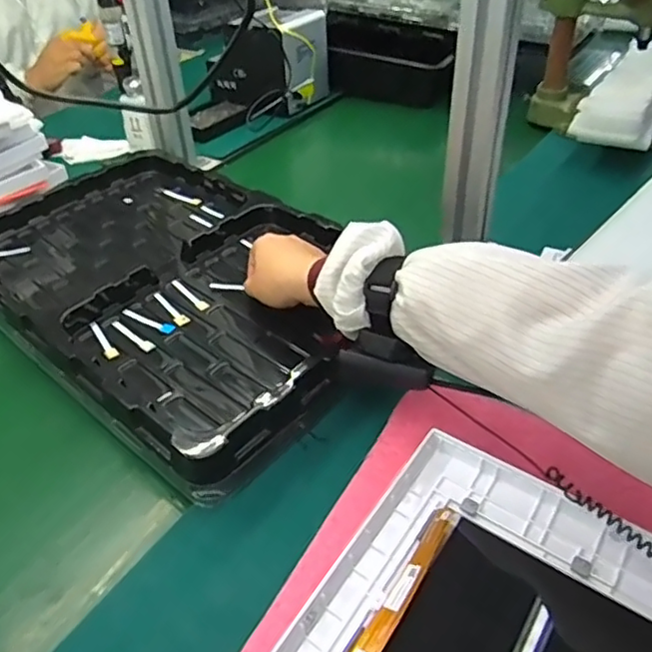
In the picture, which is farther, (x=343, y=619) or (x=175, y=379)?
(x=175, y=379)

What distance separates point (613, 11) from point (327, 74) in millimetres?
453

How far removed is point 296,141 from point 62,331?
0.619 m

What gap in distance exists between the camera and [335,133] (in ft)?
3.330

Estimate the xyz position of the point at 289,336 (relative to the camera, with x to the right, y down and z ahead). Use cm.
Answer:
(-3.4, 1.0, 54.8)

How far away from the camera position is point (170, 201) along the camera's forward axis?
2.440 ft

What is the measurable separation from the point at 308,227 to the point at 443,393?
284 mm

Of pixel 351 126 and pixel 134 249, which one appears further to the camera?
pixel 351 126

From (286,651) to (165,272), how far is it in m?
0.399

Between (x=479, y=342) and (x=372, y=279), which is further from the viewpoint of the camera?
(x=372, y=279)

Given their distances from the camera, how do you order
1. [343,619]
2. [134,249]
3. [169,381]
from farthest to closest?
1. [134,249]
2. [169,381]
3. [343,619]

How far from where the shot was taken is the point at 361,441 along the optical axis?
48.1 cm

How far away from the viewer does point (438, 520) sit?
38.4 centimetres

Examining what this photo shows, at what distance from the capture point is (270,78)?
98.2cm

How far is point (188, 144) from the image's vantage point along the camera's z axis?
2.708 feet

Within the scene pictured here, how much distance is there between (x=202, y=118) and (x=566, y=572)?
875mm

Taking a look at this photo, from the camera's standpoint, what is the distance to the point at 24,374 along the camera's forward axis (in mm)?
574

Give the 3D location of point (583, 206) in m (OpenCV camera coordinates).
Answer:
(0.363, -0.170, 0.877)

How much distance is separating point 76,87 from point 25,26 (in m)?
0.161

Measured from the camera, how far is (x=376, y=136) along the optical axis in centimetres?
101.3

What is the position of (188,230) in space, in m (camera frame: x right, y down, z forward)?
(-0.160, -0.111, 0.690)

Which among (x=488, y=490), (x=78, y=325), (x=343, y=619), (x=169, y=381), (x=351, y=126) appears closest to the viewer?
(x=343, y=619)

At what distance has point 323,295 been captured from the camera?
46.3cm
